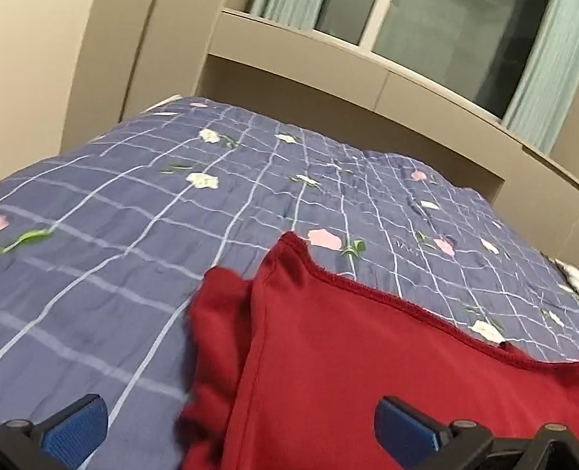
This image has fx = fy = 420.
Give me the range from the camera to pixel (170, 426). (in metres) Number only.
0.18
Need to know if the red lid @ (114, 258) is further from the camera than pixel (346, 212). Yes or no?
no red lid in view
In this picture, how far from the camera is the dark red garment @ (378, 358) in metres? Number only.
0.27
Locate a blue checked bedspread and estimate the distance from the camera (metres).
(40, 256), 0.25 meters
